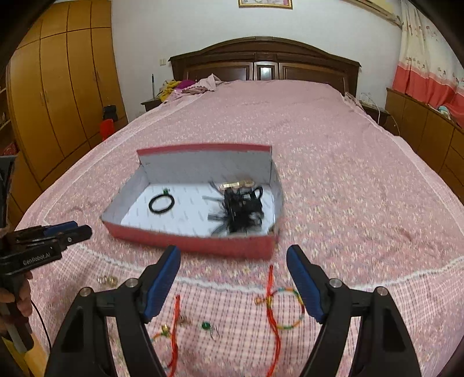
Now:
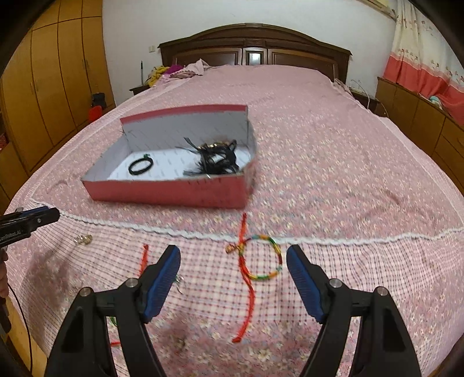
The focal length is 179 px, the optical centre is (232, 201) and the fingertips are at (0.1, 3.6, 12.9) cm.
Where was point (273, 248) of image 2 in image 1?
[297, 299]
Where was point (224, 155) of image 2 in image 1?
[250, 200]
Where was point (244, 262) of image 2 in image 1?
[271, 313]
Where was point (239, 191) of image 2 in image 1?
[268, 247]
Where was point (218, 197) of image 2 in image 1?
[247, 251]
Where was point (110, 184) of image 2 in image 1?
[134, 231]
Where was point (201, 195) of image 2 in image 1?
[230, 249]
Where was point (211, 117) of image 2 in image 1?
[233, 155]
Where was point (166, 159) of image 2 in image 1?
[187, 197]
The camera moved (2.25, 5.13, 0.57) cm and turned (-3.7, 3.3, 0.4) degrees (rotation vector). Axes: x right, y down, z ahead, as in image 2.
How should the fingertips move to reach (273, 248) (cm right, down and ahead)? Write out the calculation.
In image 1: (297, 299)
Lens distortion: too large to triangulate
Depth by eye ≈ 17.8 cm
Right of the camera ≈ 4.2 cm
Down from the camera ≈ 4.9 cm
From the fingertips = (right, down, depth) − fingertips = (4.2, 4.9, 17.8) − (0.1, 3.6, 12.9) = (4.1, 1.3, 4.9) cm
If I closed now, would that point be between the fingertips? no
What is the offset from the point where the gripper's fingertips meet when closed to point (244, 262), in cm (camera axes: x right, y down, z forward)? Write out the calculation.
In image 1: (271, 313)
Lens distortion: too large to triangulate
Depth by eye ≈ 16.7 cm
Right of the camera ≈ 1.2 cm
Down from the camera ≈ 6.0 cm
From the fingertips = (right, down, depth) − fingertips = (1.2, 6.0, 16.7) − (0.1, 3.6, 12.9) = (1.1, 2.4, 3.8) cm
If I closed now, would that point be between the fingertips? no
